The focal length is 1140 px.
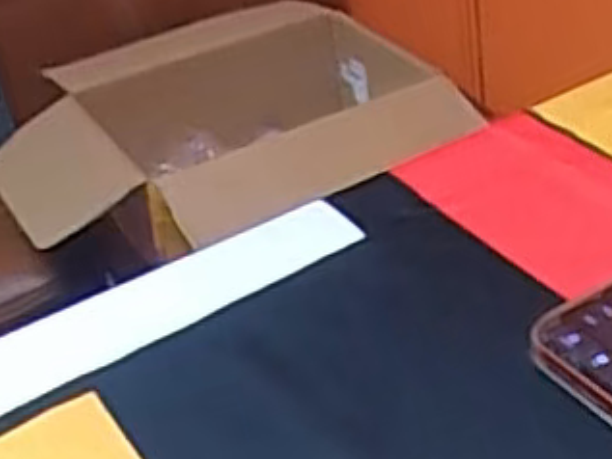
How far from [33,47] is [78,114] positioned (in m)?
0.335

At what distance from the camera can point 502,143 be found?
0.557 m

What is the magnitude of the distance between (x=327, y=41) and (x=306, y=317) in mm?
758

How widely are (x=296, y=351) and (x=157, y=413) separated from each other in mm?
58

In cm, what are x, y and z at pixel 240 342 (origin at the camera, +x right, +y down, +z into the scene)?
(-2.6, 4.6, 46.2)

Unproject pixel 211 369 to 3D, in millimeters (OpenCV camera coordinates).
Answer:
(-37, 55, 452)

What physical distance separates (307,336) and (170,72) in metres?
0.740

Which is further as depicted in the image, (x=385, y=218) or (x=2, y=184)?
(x=2, y=184)

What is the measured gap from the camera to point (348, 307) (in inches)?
18.25

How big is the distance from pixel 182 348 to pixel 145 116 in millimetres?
737

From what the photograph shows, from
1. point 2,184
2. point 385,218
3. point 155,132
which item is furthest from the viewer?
point 155,132

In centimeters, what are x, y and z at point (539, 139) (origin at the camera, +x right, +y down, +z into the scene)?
(11.4, -4.4, 55.2)

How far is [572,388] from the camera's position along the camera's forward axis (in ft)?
1.320

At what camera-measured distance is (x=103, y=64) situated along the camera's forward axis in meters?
1.150

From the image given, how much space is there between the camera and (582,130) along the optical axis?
569 millimetres

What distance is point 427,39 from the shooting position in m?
1.499

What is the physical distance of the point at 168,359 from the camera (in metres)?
0.463

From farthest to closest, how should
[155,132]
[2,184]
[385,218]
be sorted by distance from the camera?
1. [155,132]
2. [2,184]
3. [385,218]

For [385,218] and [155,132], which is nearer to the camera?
[385,218]

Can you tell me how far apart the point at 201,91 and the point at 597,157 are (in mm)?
691

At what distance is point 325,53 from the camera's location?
119.5 cm

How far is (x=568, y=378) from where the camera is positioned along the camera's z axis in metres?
0.405

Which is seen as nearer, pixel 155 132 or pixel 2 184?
pixel 2 184
